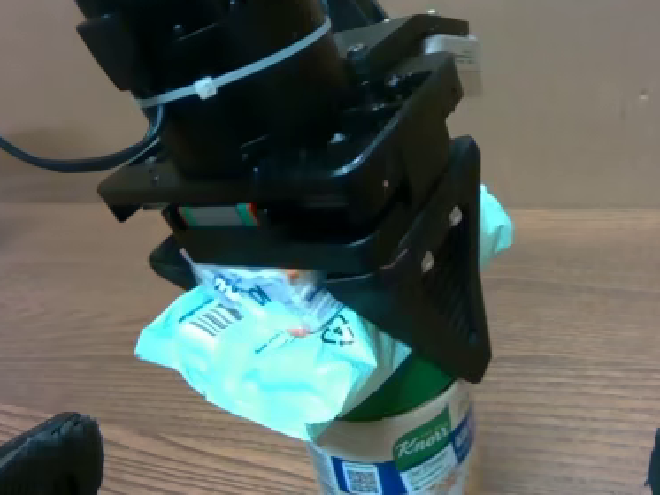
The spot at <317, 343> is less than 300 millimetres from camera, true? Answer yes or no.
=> Yes.
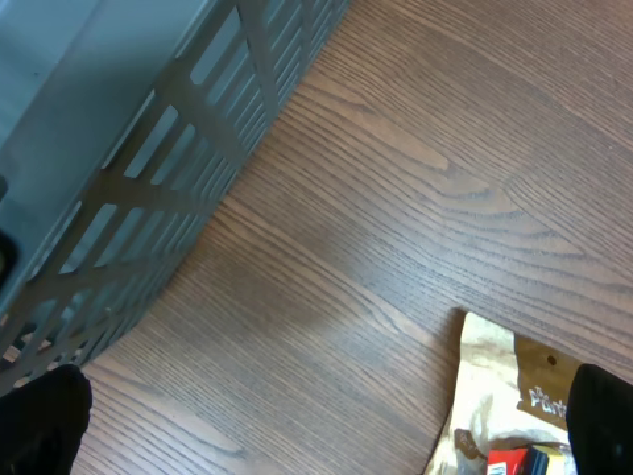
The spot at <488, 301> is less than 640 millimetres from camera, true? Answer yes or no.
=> Yes.
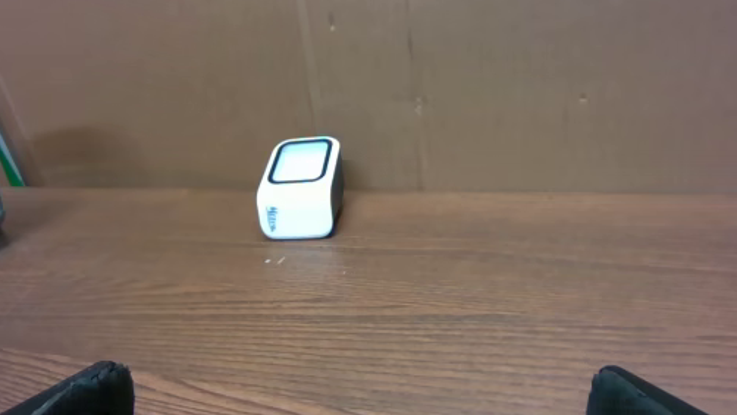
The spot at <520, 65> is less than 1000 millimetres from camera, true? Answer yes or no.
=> Yes.
